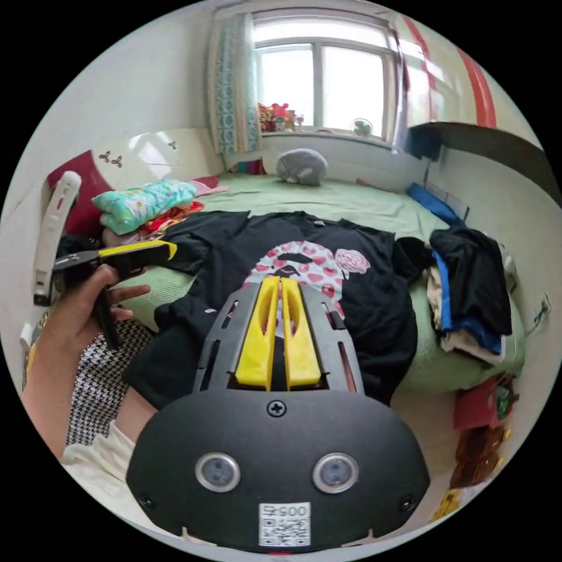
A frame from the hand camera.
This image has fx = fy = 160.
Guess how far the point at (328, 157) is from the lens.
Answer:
1114 mm.
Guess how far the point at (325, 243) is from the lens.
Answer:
432 mm.
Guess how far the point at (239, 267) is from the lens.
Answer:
374 mm.
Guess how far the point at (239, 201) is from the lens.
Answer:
736 mm.
